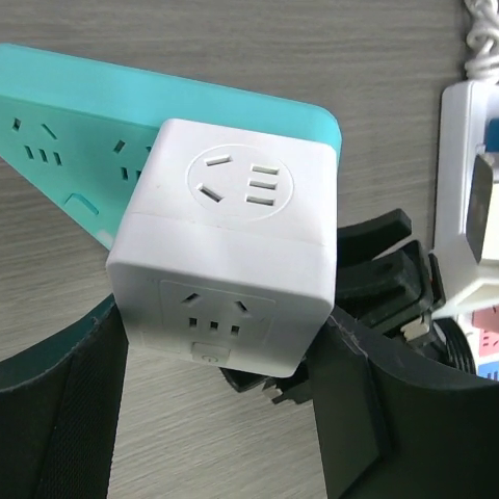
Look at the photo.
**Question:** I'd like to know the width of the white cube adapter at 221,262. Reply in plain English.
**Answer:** 0.058 m, roughly.

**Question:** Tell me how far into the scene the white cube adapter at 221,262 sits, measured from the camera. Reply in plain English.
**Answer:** Close to 0.104 m.

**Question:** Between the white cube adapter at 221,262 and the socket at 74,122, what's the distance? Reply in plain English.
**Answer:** roughly 0.087 m

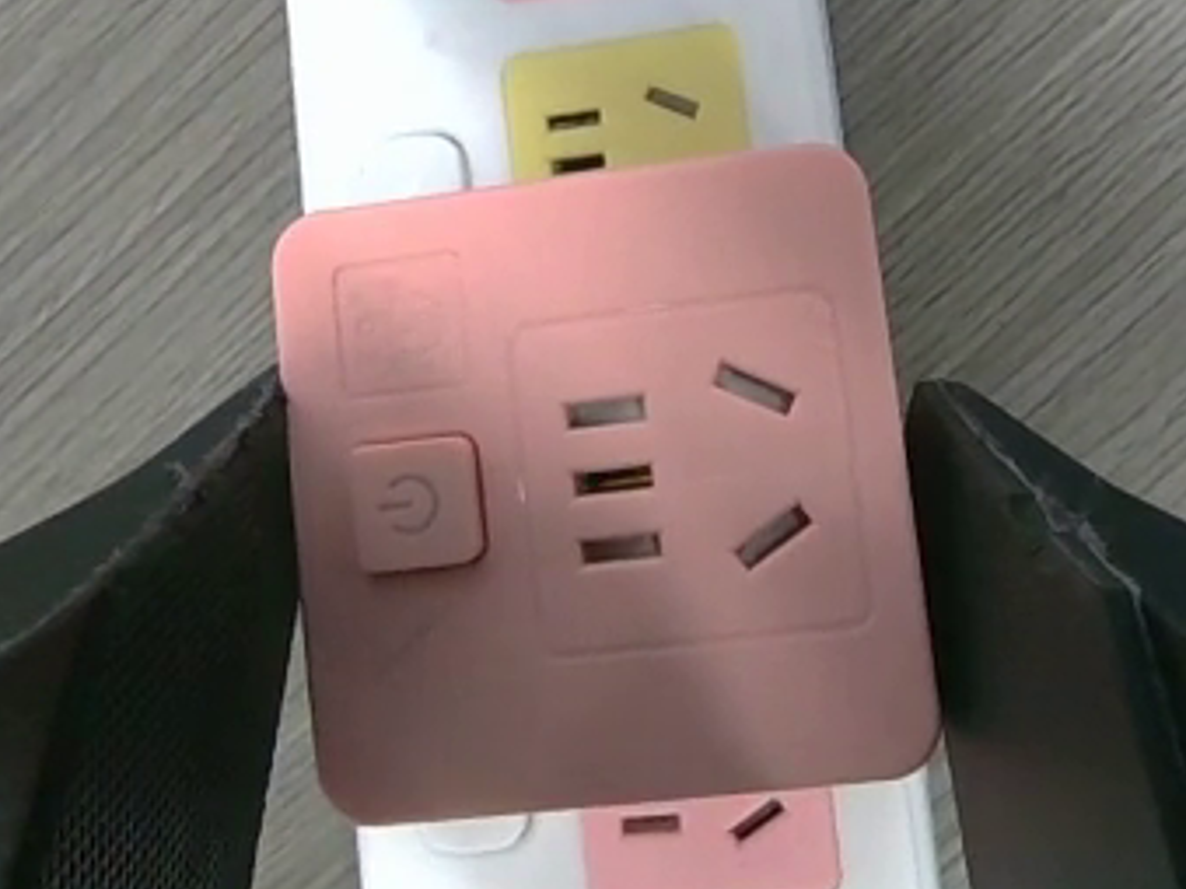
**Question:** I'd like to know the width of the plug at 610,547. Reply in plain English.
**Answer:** 0.056 m, roughly.

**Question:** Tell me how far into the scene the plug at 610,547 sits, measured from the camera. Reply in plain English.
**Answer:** Close to 0.125 m.

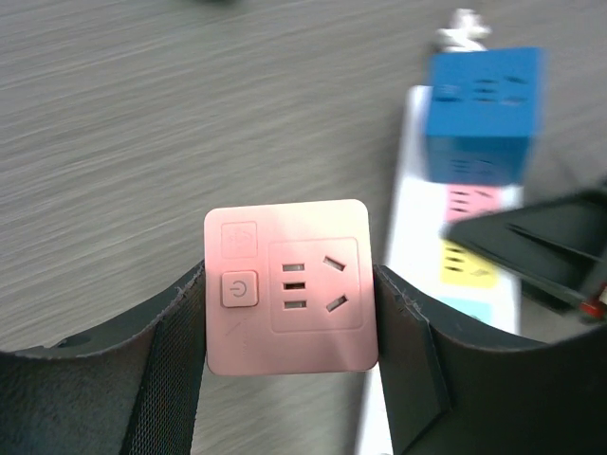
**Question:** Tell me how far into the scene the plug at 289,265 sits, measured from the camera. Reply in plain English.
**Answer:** Close to 0.128 m.

